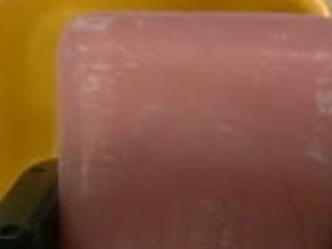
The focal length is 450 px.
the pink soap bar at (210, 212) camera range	66 millimeters
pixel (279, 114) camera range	66 millimeters
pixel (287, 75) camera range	66 millimeters
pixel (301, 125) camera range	66 millimeters
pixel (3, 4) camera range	115 millimeters
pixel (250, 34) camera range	69 millimeters
